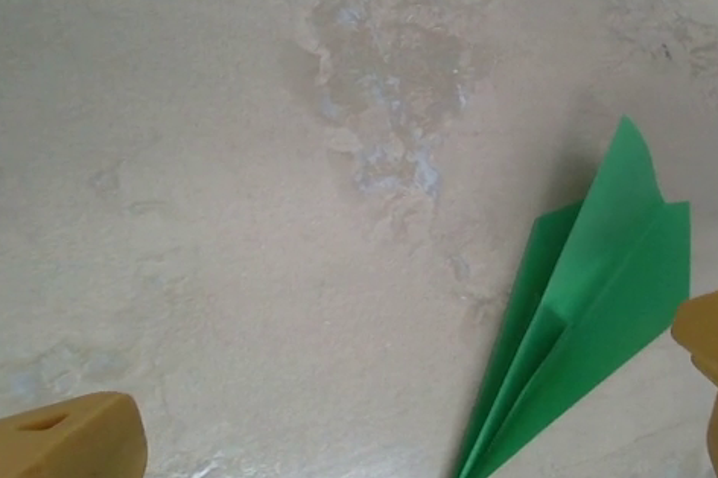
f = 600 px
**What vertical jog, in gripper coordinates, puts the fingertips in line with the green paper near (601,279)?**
Shift 4.0 inches down.

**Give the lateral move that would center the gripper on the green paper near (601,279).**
That's 3.7 inches to the right.

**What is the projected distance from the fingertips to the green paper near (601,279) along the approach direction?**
7.4 inches along the approach axis.

